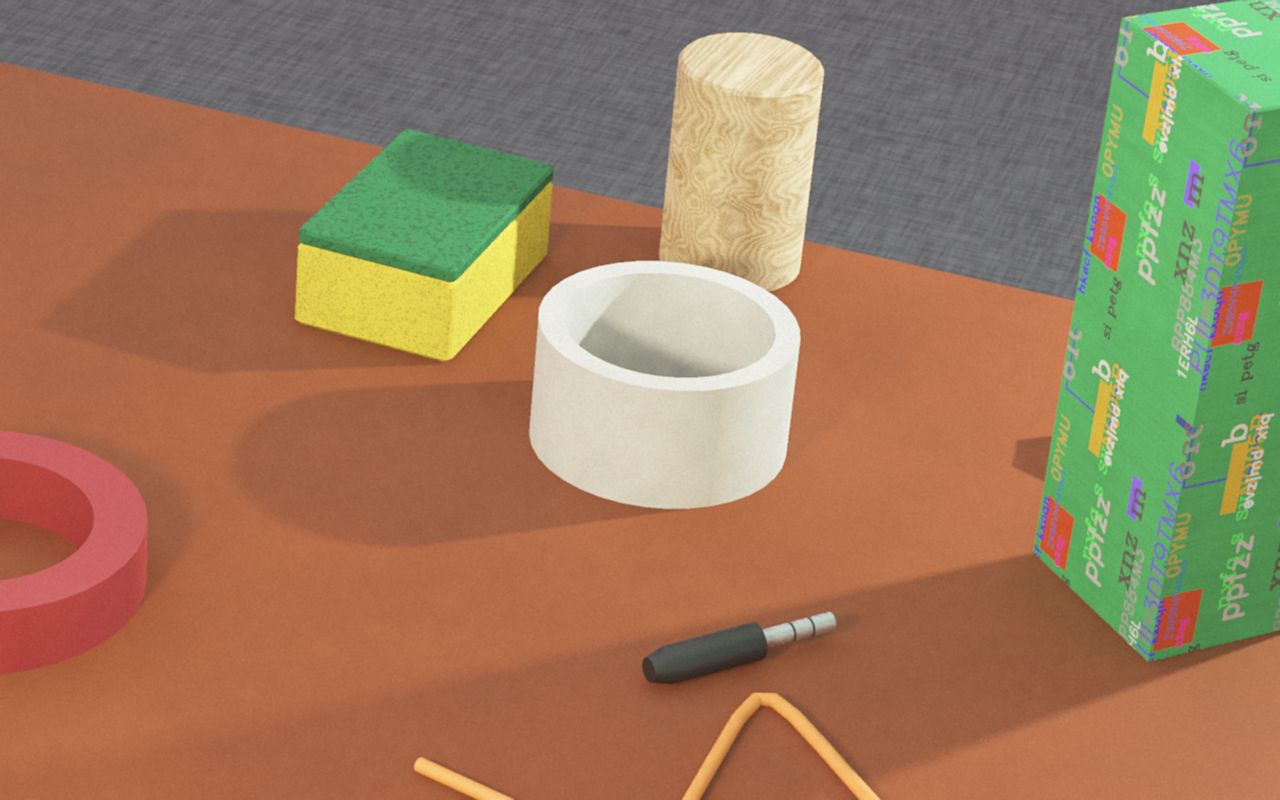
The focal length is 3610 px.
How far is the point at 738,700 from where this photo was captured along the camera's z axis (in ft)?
3.83

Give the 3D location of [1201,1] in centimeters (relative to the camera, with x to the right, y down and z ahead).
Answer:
(50.7, -36.0, 325.9)

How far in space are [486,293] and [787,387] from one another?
0.14 meters

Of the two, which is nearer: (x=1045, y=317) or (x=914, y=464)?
(x=914, y=464)

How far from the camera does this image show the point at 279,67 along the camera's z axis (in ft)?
9.77

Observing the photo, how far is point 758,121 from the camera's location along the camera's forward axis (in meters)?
1.36

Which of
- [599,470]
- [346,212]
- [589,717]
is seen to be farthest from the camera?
[346,212]

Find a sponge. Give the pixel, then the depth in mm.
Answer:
(423, 244), 1333 mm

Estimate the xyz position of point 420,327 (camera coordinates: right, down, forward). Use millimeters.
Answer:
(-81, -27, 1334)

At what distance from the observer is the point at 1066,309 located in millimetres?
1417

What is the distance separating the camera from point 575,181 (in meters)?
2.84

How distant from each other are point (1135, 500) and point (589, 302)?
0.732 ft

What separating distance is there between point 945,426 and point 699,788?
25.8 centimetres

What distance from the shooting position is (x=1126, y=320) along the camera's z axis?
1.18 m

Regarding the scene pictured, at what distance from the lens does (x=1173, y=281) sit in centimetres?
115.5

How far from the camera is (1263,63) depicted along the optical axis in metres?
1.13

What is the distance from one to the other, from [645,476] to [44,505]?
0.680ft
